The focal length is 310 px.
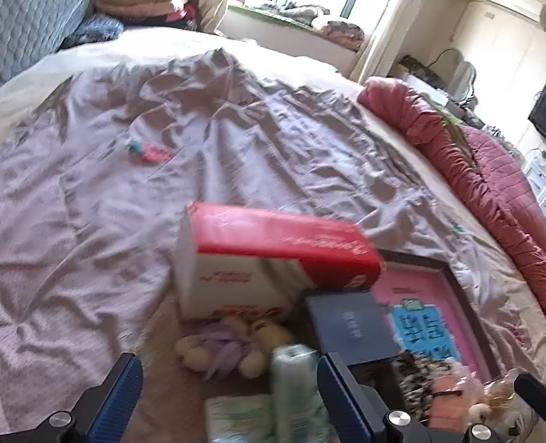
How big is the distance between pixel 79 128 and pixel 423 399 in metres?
0.556

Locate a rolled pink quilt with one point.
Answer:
[499,198]

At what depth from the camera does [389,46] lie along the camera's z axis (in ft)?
8.592

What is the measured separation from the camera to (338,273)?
0.254 metres

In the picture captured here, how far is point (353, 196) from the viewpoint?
0.513 metres

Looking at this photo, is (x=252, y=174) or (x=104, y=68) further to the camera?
(x=104, y=68)

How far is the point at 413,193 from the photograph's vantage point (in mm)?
646

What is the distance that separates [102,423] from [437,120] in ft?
4.132

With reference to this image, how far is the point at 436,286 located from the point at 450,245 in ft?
0.625

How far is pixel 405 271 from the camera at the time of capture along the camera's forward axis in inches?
15.98

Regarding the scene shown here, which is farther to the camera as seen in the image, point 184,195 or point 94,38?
point 94,38

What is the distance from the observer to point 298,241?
250 millimetres

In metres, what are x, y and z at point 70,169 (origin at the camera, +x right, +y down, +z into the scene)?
(-0.248, -0.077, 0.321)

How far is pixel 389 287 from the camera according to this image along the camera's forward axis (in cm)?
36.7

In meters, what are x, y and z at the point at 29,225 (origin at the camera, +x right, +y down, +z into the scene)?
(-0.241, -0.007, 0.236)

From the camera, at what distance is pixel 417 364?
0.254 metres

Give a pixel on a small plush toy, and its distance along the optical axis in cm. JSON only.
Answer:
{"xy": [230, 342], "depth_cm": 21.0}

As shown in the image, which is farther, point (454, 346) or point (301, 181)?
point (301, 181)

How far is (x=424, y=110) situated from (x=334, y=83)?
514 mm

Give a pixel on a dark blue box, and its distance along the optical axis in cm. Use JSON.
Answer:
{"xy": [350, 323], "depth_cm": 23.3}
